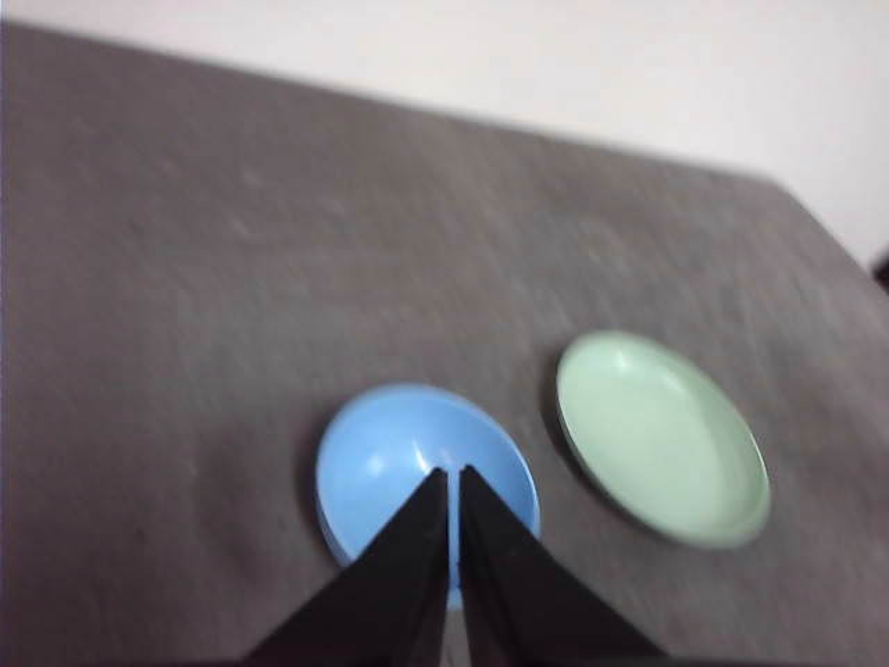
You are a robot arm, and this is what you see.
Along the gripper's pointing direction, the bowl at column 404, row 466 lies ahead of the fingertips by 24.8 cm.
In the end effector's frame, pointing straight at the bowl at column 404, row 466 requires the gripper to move down.
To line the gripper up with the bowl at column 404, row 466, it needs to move 3.3 cm to the left.
